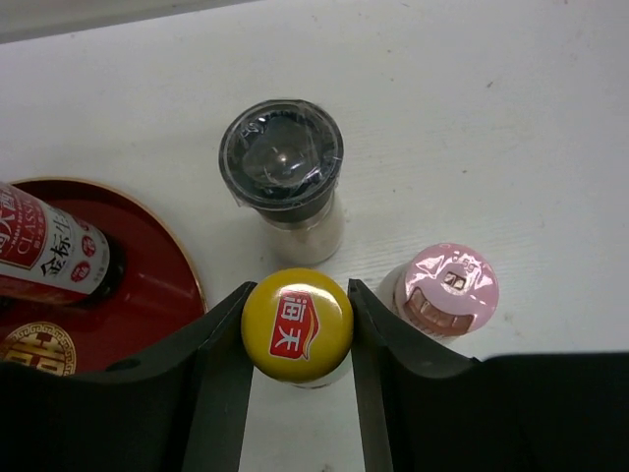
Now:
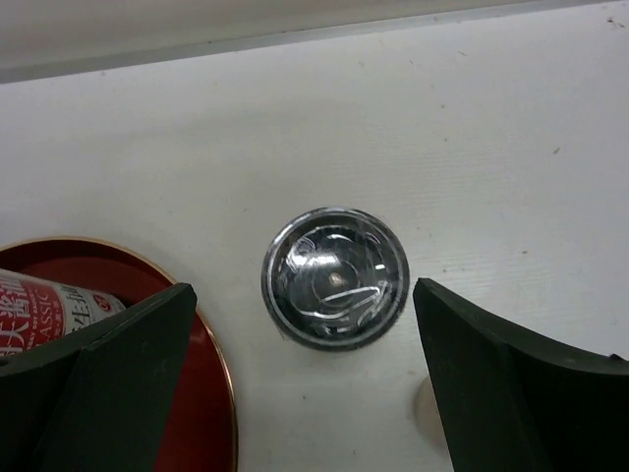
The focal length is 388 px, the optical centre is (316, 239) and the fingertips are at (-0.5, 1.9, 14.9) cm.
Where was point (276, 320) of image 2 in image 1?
[232, 188]
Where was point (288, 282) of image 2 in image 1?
[241, 156]
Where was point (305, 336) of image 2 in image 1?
[253, 197]
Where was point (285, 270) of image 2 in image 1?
[239, 148]
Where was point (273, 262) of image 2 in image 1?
[229, 142]
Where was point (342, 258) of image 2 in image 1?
[286, 136]
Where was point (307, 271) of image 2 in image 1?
[256, 147]
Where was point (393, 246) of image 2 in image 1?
[329, 124]
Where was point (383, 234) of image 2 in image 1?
[321, 116]
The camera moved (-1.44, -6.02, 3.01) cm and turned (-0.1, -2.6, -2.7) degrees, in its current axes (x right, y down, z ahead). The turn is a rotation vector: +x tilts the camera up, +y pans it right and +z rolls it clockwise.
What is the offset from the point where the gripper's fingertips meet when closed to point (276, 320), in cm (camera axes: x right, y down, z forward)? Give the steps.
Match in image 1: (232, 188)
Lens distortion: small
Corrected for the turn = (232, 188) rotated by (0.1, 2.6, 2.7) degrees = (253, 184)
Disparity in y = 184 - 320 = -136 px
Pixels from centre = 184 - 239 = -55 px
Depth = (focal length * move down - pixels from centre * move ahead) / disparity = (388 * (-6.02) - (-55) * 3.01) / (-136) = (-2335.76 - (-165.55)) / (-136) = -2170.21 / (-136) = 16.0 cm
Right of the camera = (x - centre x) * depth / focal length = (276 - 316) * 16.0 / 388 = -1.6 cm
Down from the camera = (y - centre y) * depth / focal length = (320 - 239) * 16.0 / 388 = 3.3 cm
Offset = (right, down, depth) - fingertips = (-1.6, 3.3, 16.0) - (-0.5, 1.9, 14.9) = (-1.1, 1.4, 1.1) cm
Between the fingers? maybe
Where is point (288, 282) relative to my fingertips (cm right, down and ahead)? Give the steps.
Match in image 1: (241, 156)
Lens distortion: small
Corrected for the turn = (241, 156) rotated by (0.1, 2.6, 2.7) degrees = (263, 153)
Disparity in y = 153 - 282 = -129 px
Pixels from centre = 153 - 239 = -86 px
Depth = (focal length * move down - pixels from centre * move ahead) / disparity = (388 * (-6.02) - (-86) * 3.01) / (-129) = (-2335.76 - (-258.86)) / (-129) = -2076.9 / (-129) = 16.1 cm
Right of the camera = (x - centre x) * depth / focal length = (288 - 316) * 16.1 / 388 = -1.2 cm
Down from the camera = (y - centre y) * depth / focal length = (282 - 239) * 16.1 / 388 = 1.8 cm
Offset = (right, down, depth) - fingertips = (-1.2, 1.8, 16.1) - (-0.5, 1.9, 14.9) = (-0.7, -0.1, 1.2) cm
Between the fingers? maybe
